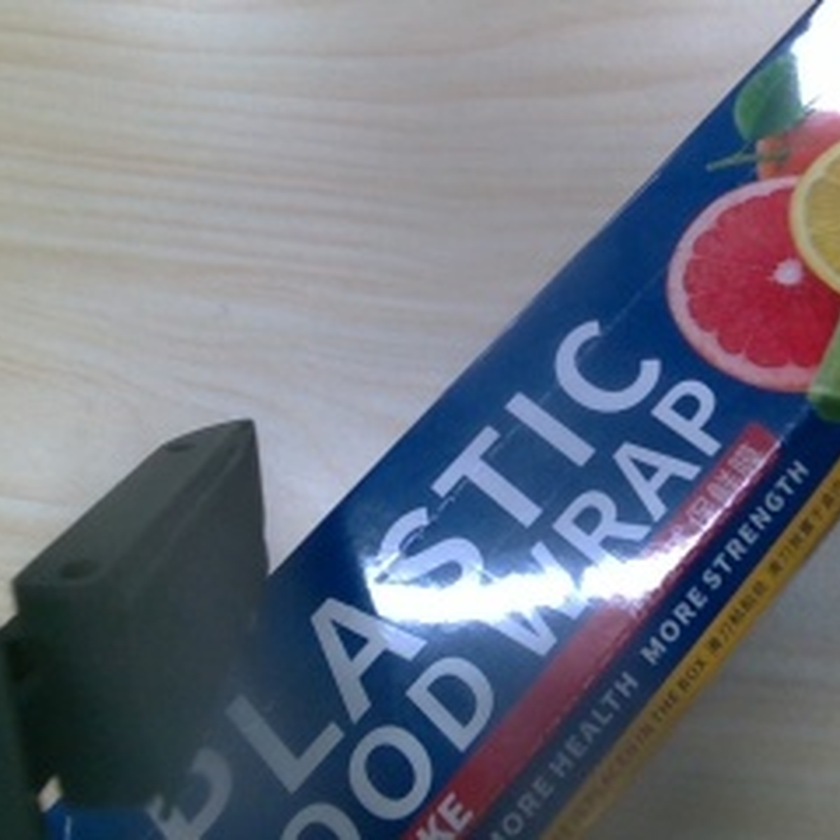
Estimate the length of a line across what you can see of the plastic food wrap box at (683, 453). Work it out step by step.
Actual size ≈ 4.3 cm
Edges: (528, 309), (800, 562)
Size in pixels = √((800 − 528)² + (562 − 309)²) = 371 px
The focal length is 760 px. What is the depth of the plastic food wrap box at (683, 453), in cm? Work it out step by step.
Depth = focal length × actual size ÷ size in pixels = 760 × 4.3 ÷ 371 = 8.8 cm
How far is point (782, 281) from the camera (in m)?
0.089
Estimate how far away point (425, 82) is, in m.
0.185
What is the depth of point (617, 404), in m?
0.088
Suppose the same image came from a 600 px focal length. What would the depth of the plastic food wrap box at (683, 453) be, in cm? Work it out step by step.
Depth = focal length × actual size ÷ size in pixels = 600 × 4.3 ÷ 371 = 7.0 cm
